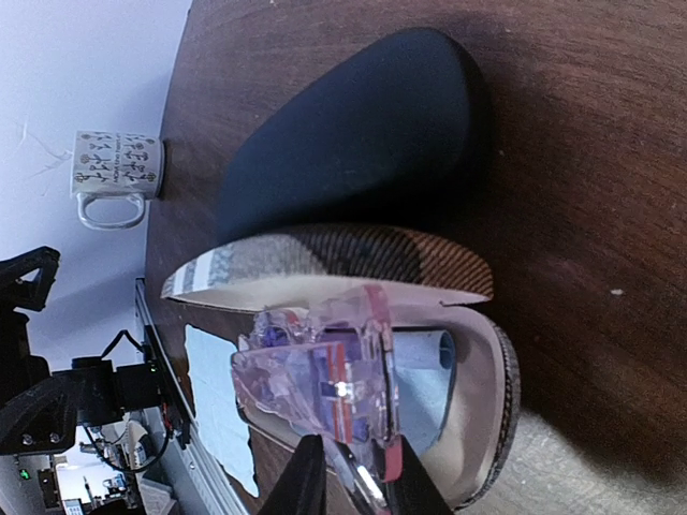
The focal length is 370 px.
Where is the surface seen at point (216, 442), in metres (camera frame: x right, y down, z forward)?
(-0.129, 0.183, 0.307)

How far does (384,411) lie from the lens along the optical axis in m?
0.078

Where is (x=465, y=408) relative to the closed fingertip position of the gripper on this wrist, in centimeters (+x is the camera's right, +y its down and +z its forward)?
(3.2, -1.1, 0.3)

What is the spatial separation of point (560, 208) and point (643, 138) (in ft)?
0.107

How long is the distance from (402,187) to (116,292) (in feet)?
2.072

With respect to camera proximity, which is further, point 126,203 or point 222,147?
point 126,203

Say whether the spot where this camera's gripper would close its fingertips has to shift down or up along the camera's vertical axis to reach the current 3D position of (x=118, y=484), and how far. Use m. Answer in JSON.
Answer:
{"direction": "down", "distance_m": 2.194}

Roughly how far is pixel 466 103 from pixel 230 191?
128 mm

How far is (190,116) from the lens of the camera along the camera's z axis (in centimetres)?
33.7

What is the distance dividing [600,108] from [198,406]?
0.401 metres

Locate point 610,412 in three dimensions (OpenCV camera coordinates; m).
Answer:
(0.076, 0.046, 0.080)

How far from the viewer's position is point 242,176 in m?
0.166

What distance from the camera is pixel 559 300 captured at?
9.4cm

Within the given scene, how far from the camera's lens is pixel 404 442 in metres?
0.081

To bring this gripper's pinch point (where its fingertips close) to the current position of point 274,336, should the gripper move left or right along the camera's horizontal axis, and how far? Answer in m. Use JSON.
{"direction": "left", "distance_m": 0.026}

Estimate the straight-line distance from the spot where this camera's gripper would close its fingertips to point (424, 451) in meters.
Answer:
0.026

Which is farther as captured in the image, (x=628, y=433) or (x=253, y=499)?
(x=253, y=499)

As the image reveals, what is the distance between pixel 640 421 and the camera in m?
0.072

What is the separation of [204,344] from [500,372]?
284mm

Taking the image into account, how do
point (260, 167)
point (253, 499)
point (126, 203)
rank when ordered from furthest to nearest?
1. point (126, 203)
2. point (253, 499)
3. point (260, 167)

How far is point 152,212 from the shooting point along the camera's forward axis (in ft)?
1.508

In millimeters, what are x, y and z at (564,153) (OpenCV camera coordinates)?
(63, -30, 91)

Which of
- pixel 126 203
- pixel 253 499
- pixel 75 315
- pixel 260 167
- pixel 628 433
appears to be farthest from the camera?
pixel 75 315

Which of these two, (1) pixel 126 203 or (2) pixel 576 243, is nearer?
(2) pixel 576 243

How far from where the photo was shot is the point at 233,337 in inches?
10.12

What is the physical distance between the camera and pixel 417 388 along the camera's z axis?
108mm

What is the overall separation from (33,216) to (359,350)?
59.4 centimetres
